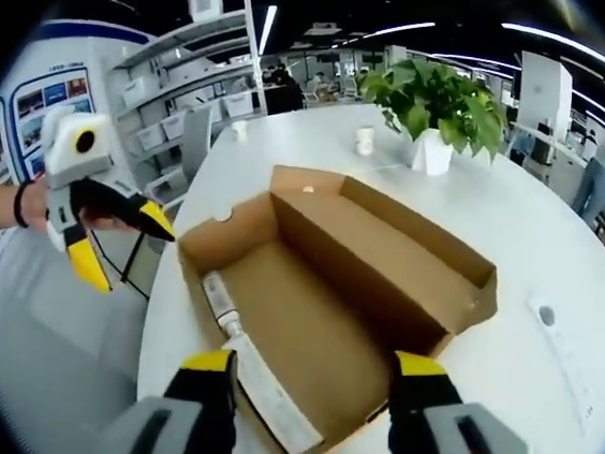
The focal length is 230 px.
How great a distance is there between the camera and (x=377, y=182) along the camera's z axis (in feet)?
1.607

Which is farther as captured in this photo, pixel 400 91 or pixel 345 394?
pixel 400 91

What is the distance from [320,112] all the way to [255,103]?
40.58 inches

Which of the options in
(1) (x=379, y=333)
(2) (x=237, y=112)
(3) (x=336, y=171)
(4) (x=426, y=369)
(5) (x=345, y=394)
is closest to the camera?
(4) (x=426, y=369)

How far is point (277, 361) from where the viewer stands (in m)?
0.210

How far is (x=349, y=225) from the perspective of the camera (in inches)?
10.94

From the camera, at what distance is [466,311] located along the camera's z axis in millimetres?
161

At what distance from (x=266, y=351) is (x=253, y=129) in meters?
1.149

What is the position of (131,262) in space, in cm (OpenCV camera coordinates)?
(-150.2, 26.7, 154.3)

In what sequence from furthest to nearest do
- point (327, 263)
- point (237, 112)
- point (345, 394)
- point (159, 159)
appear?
point (159, 159) > point (237, 112) > point (327, 263) > point (345, 394)

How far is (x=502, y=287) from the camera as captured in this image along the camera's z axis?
0.230m

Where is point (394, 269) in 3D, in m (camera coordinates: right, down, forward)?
(0.087, 0.040, 0.200)

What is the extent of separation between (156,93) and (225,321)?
2168 millimetres

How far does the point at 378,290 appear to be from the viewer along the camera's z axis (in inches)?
7.72

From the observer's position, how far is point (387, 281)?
180 millimetres

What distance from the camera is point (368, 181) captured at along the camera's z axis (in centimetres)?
49.8

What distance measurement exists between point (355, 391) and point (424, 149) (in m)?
0.520

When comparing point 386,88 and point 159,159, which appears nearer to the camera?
point 386,88

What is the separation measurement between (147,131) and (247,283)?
7.353 feet

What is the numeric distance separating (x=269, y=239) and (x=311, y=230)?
120 mm

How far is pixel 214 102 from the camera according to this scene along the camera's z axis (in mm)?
1828

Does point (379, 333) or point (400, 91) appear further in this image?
point (400, 91)

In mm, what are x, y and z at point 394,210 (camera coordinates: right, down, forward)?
(143, -27, 332)
